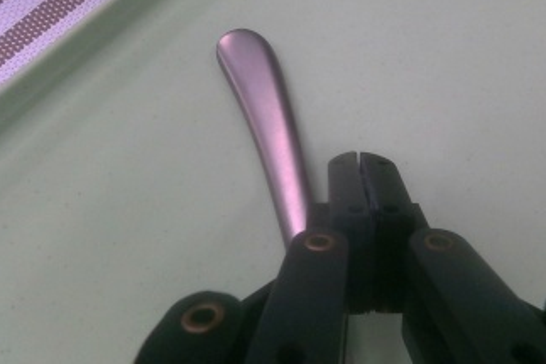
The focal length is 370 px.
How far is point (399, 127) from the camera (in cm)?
12.4
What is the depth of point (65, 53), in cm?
12.0
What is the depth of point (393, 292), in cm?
7.8
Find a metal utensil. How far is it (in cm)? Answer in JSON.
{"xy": [261, 102], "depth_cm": 12.3}
